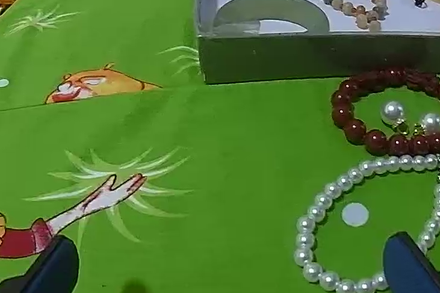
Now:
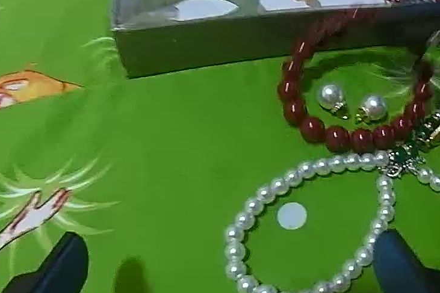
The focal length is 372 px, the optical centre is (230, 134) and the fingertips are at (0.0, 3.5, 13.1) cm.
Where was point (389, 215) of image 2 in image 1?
out of view
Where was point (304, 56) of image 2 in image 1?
[369, 76]
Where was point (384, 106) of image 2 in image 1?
[439, 124]
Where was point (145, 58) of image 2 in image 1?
[224, 67]
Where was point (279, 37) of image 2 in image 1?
[348, 58]
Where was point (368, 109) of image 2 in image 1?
[425, 125]
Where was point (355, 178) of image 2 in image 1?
[410, 180]
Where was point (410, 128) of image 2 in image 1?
out of view
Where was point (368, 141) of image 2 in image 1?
[424, 146]
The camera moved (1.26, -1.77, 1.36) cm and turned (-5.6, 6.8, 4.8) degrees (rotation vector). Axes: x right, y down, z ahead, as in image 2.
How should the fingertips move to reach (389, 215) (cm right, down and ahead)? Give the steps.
Match in image 1: out of view, so can't triangulate
Depth ≈ 14.1 cm
Right of the camera ≈ 6.5 cm
Down from the camera ≈ 3.3 cm
From the fingertips = (right, down, depth) - fingertips = (6.5, 3.3, 14.1) - (0.0, 3.5, 13.1) = (6.5, -0.2, 1.0) cm
Between the fingers? no
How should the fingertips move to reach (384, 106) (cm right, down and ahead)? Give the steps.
Match in image 1: (439, 124)
Lens distortion: large, but it mostly cancels out here
With the camera's turn undone = (439, 124) rotated by (5.6, -6.8, -4.8) degrees = (383, 74)
Shift in y = 74 - 106 = -32 px
Pixels from centre = 74 - 134 = -60 px
Depth = (focal length * move down - pixels from centre * move ahead) / shift = (372 * (-1.77) - (-60) * 1.36) / (-32) = (-658.44 - (-81.6)) / (-32) = -576.84 / (-32) = 18.0 cm
Right of the camera ≈ 7.9 cm
Down from the camera ≈ -1.5 cm
From the fingertips = (right, down, depth) - fingertips = (7.9, -1.5, 18.0) - (0.0, 3.5, 13.1) = (7.9, -5.0, 4.9) cm
Between the fingers? no
